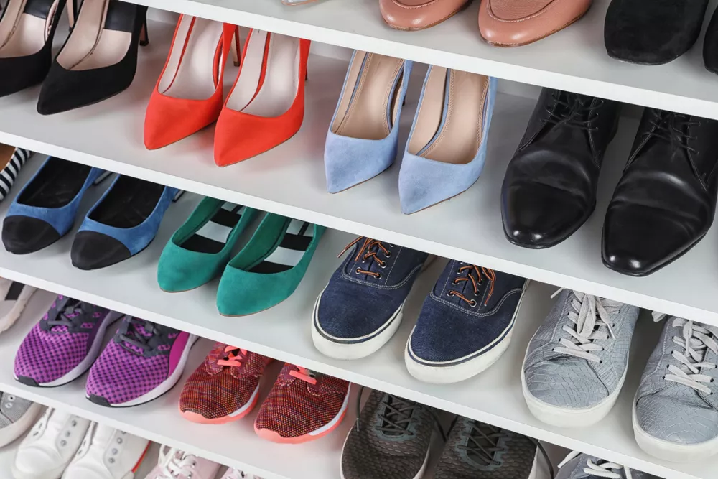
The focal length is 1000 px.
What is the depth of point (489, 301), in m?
1.107
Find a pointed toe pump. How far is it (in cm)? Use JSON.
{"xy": [446, 137], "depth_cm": 106.2}
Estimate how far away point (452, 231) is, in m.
0.962
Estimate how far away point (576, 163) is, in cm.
96.0
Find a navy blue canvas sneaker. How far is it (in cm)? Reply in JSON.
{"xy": [463, 323], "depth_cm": 108.4}
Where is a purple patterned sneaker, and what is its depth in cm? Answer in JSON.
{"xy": [138, 364], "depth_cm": 124.6}
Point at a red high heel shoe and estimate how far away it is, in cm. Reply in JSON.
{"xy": [263, 98], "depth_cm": 113.1}
